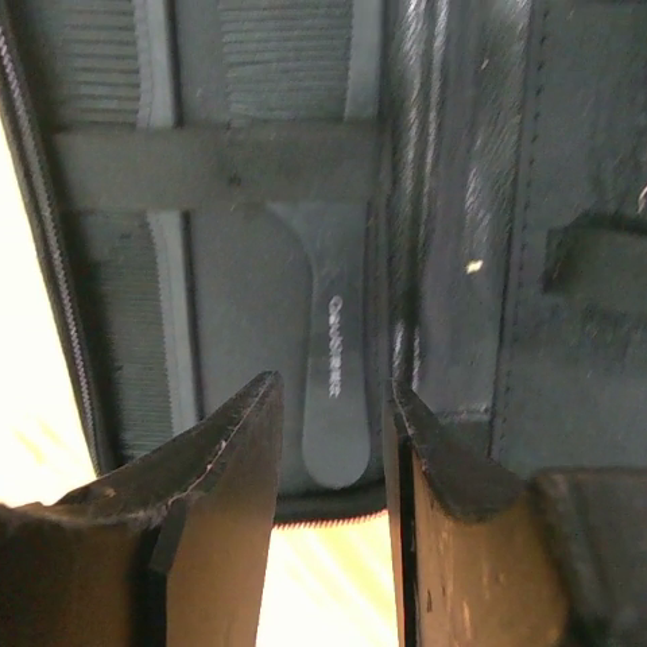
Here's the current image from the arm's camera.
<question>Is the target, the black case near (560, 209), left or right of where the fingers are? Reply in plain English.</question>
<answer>With the gripper as reference, the black case sits to the right.</answer>
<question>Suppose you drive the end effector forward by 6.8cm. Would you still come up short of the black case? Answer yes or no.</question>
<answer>No.</answer>
